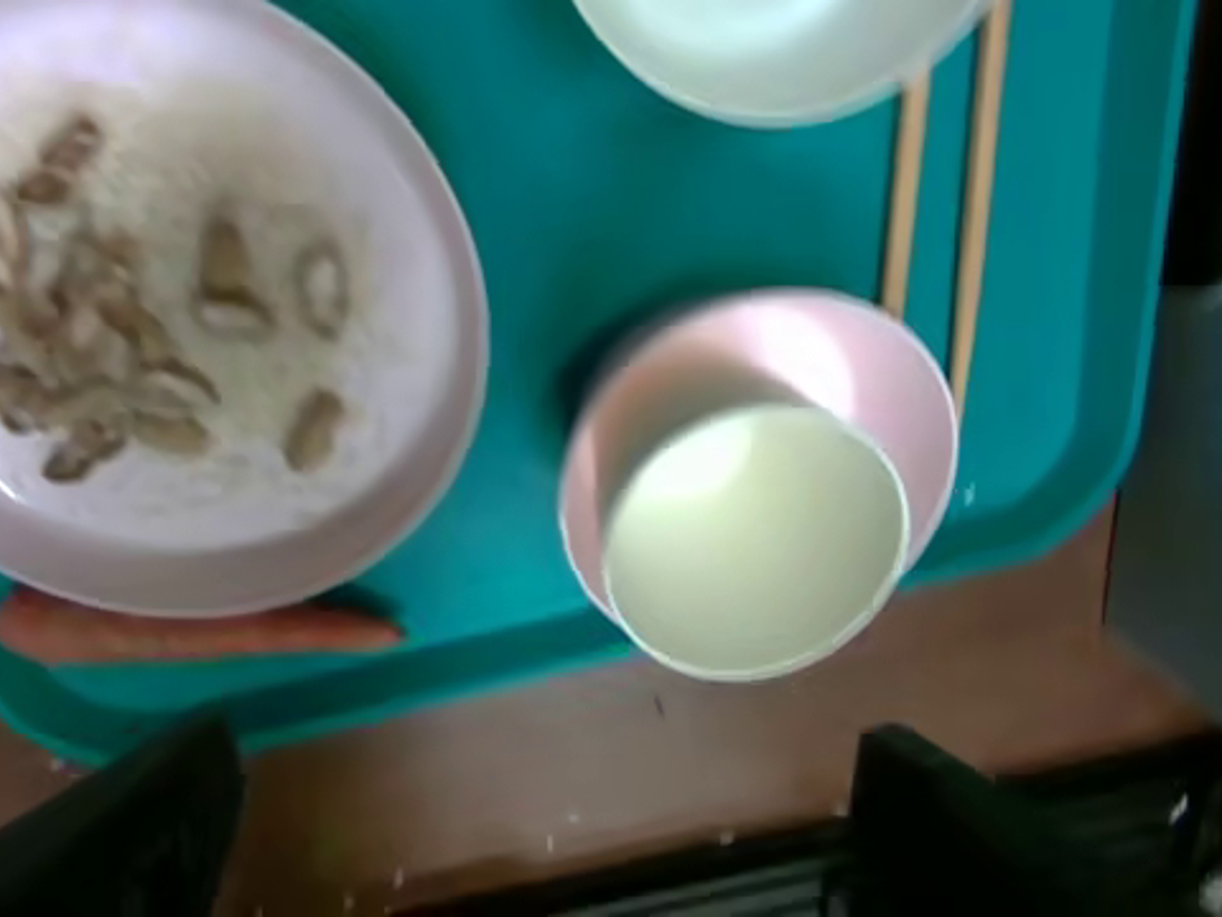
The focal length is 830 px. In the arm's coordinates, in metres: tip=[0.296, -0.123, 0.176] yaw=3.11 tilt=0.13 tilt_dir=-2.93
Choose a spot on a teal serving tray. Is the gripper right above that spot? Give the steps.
Teal serving tray: at (645, 207)
Where the gripper would land: (480, 349)
Offset right in the picture ≈ 0.052 m
Offset up in the picture ≈ 0.038 m
Picture right, in the arm's axes = (cos(yaw), sin(yaw)) = (cos(3.11), sin(3.11)) = (-1.000, 0.032)
Picture up, in the arm's axes = (-sin(yaw), cos(yaw)) = (-0.032, -1.000)
Move = offset right × picture right + offset up × picture up = 0.052 × (-1.000, 0.032) + 0.038 × (-0.032, -1.000) = (-0.053, -0.036) m
New position = tip + move = (0.296, -0.123) + (-0.053, -0.036) = (0.243, -0.159) m
Distance to move = √((-0.053)² + (-0.036)²) = 0.064 m
Lined up (within 0.02 m)? 0.064 ≥ 0.02, so no
